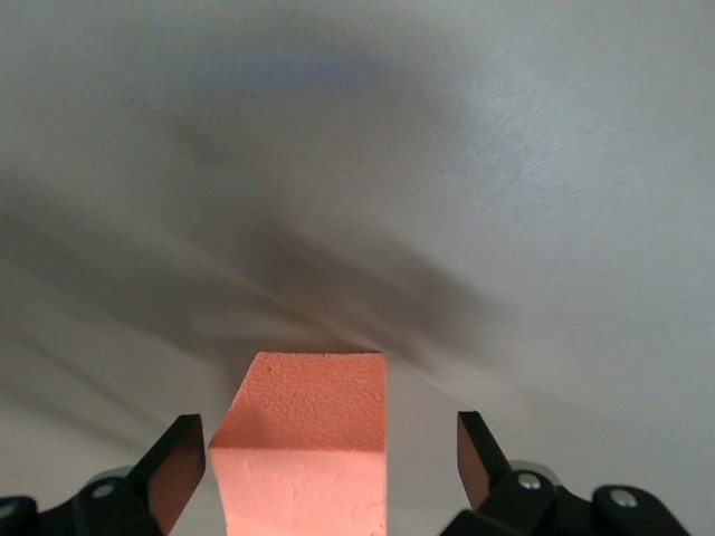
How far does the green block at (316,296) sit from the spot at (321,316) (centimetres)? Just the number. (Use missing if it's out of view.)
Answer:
missing
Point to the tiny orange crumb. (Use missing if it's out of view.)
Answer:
missing
